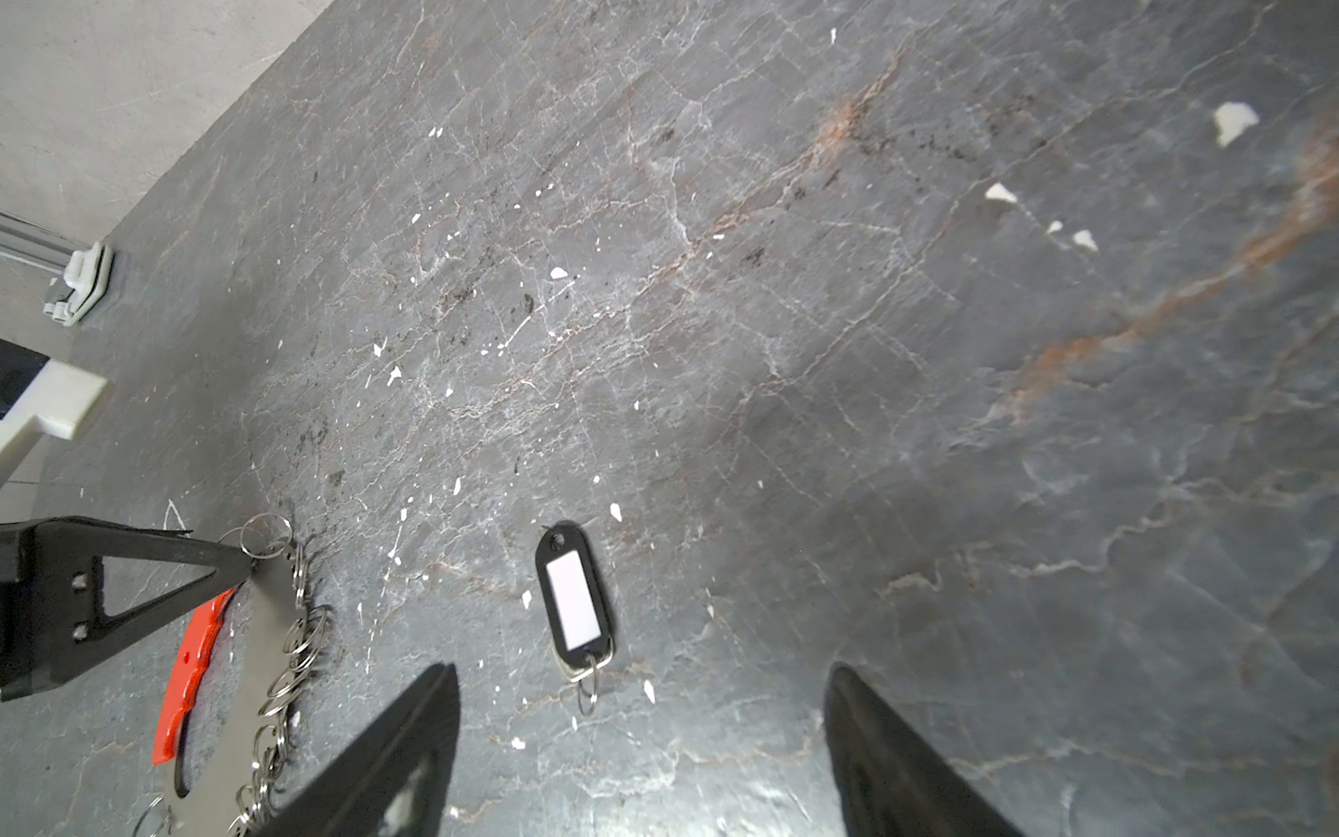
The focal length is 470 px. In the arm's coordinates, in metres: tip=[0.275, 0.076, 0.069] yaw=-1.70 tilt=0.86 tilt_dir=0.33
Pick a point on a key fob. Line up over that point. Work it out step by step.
Key fob: pixel (565, 568)
Spot straight below the gripper: (735, 644)
Error right in the picture ~ -0.063 m
Error up in the picture ~ 0.021 m
Picture right, in the arm's axes = (cos(yaw), sin(yaw)) = (cos(-1.70), sin(-1.70)) = (-0.129, -0.992)
Picture up, in the arm's axes = (-sin(yaw), cos(yaw)) = (0.992, -0.129)
Move = error right * picture right + error up * picture up = -0.063 * (-0.129, -0.992) + 0.021 * (0.992, -0.129) = (0.029, 0.060) m
New position = tip + move = (0.275, 0.076) + (0.029, 0.060) = (0.304, 0.136) m
Distance to move = sqrt(0.029**2 + 0.060**2) = 0.067 m
Lined up before the move (within 0.02 m)? 0.067 >= 0.02, so no
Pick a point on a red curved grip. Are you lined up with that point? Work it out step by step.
Red curved grip: pixel (206, 620)
Spot straight below the gripper: (735, 644)
Error right in the picture ~ -0.325 m
Error up in the picture ~ -0.010 m (measured in the arm's xy plane; from this camera angle, the point appears above the landing spot)
Picture right, in the arm's axes = (cos(yaw), sin(yaw)) = (cos(-1.70), sin(-1.70)) = (-0.129, -0.992)
Picture up, in the arm's axes = (-sin(yaw), cos(yaw)) = (0.992, -0.129)
Move = error right * picture right + error up * picture up = -0.325 * (-0.129, -0.992) + (-0.010) * (0.992, -0.129) = (0.032, 0.324) m
New position = tip + move = (0.275, 0.076) + (0.032, 0.324) = (0.307, 0.400) m
Distance to move = sqrt(0.032**2 + 0.324**2) = 0.326 m
Lined up (within 0.02 m)? 0.326 >= 0.02, so no
